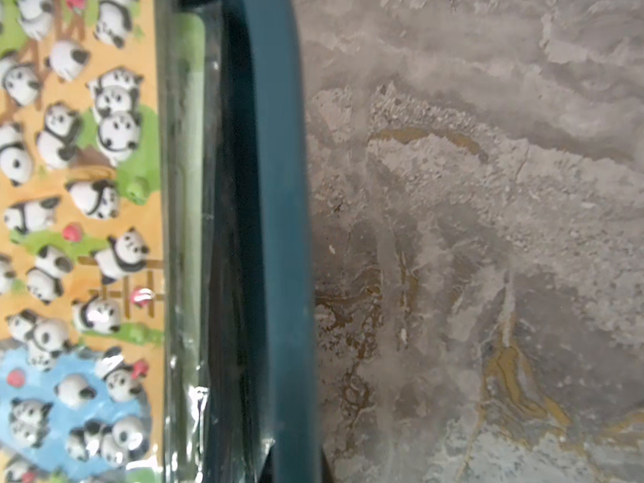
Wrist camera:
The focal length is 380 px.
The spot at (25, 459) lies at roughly 87 mm from the camera.
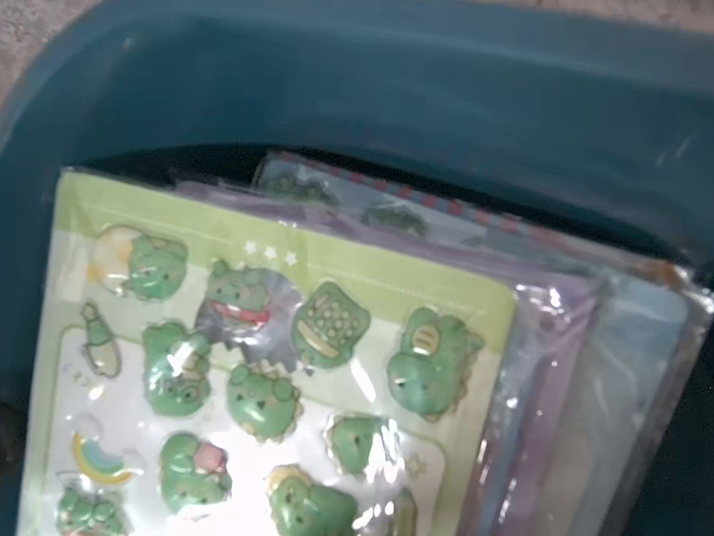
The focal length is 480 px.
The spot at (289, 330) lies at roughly 91 mm from the camera.
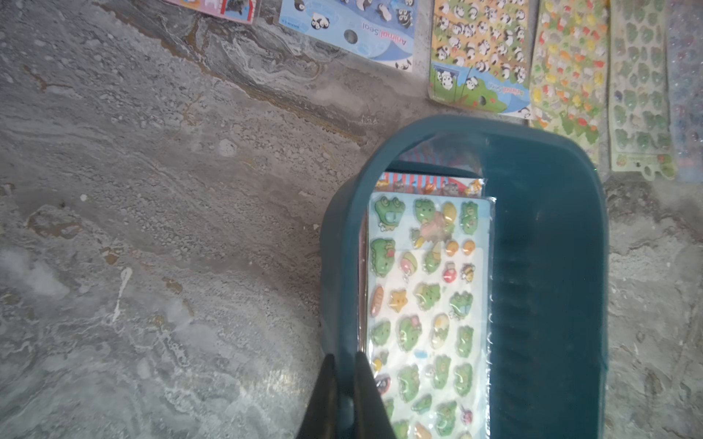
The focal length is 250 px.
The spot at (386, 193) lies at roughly 133 mm from the camera.
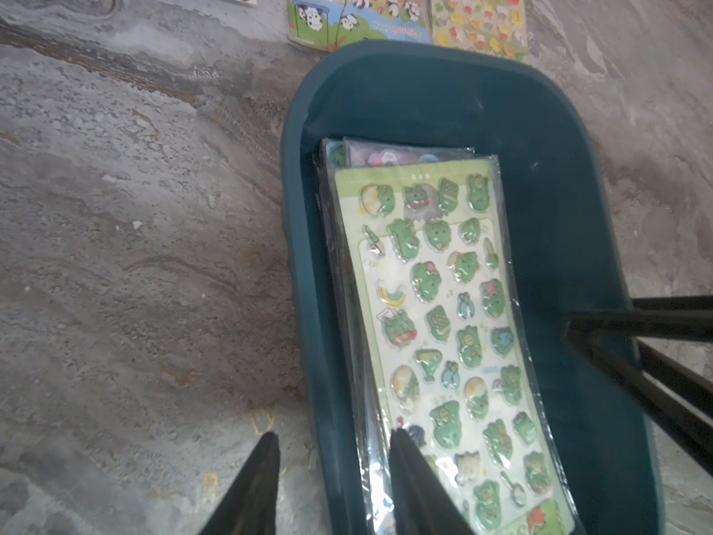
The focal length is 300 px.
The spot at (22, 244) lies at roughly 111 mm from the camera.
